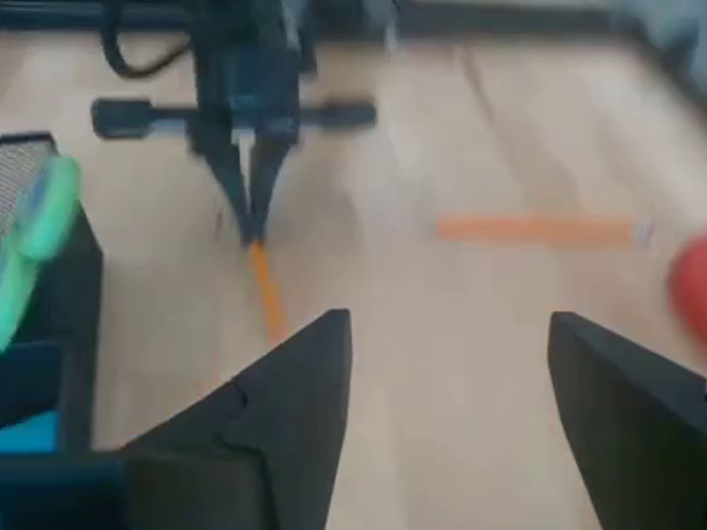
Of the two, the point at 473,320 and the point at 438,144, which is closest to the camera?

Going with the point at 473,320.

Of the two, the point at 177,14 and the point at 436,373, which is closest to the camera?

Going with the point at 436,373.

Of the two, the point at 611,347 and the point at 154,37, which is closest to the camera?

Going with the point at 611,347.

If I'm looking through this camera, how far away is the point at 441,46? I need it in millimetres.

Estimated at 635 millimetres.

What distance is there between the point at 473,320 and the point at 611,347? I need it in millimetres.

Somewhere around 288 millimetres.

